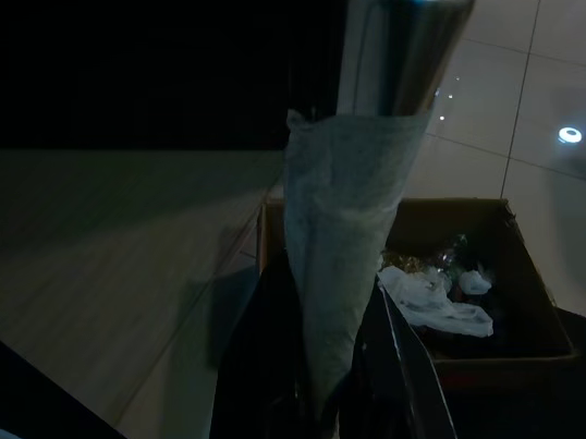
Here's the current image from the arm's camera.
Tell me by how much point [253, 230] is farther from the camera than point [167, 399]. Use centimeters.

20.6 cm.

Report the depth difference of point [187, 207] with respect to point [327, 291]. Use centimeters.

95.8 cm.

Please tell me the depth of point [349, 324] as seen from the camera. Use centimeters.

6.5 cm.

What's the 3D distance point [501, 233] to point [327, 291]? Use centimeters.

83.9 cm.

